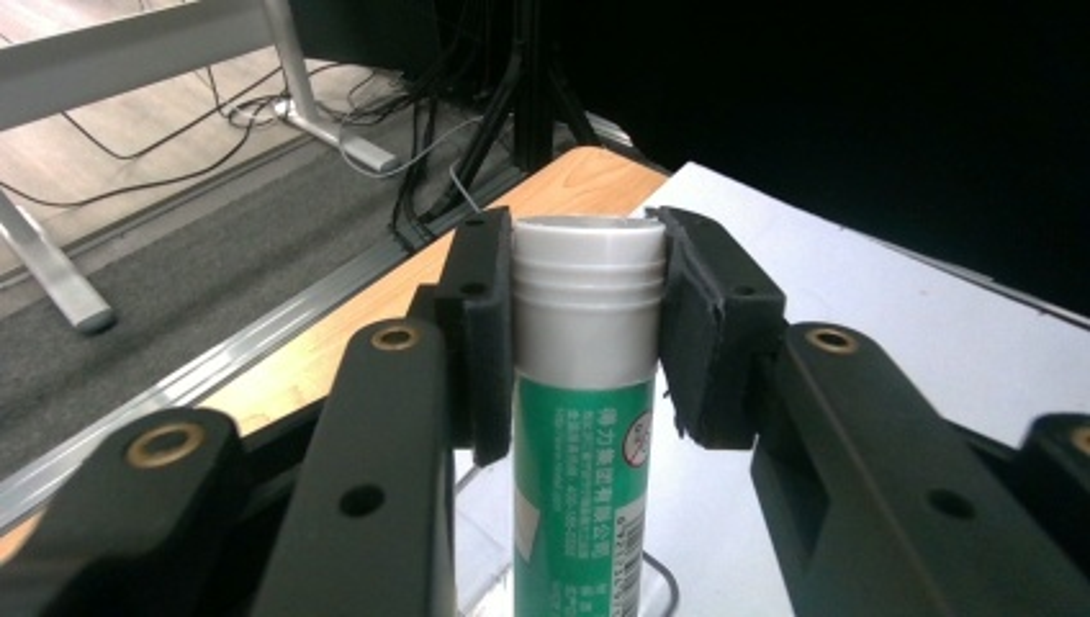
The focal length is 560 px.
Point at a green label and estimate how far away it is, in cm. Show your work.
Pixel: (579, 428)
Edges: (515, 497), (643, 497)
Apparent size = 643 - 515 = 128 px
Physical size: about 2.4 cm
Distance from the camera = focal length * physical size / apparent size = 560 * 2.4 / 128 = 10.5 cm
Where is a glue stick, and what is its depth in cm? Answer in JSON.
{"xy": [587, 260], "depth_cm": 9.3}
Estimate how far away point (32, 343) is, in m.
1.060
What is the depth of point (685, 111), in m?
1.145
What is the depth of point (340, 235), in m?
1.322
